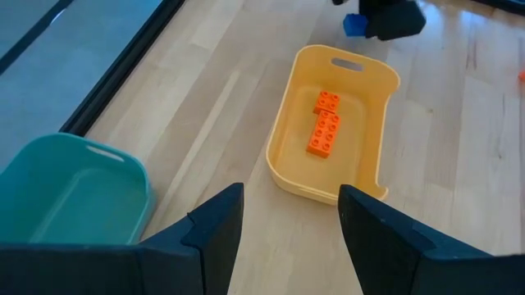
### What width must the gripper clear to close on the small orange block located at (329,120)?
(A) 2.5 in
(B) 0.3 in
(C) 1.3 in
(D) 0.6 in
(C) 1.3 in

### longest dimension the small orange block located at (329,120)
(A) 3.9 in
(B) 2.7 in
(B) 2.7 in

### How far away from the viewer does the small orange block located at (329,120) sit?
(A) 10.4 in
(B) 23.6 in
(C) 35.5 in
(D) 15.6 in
(D) 15.6 in

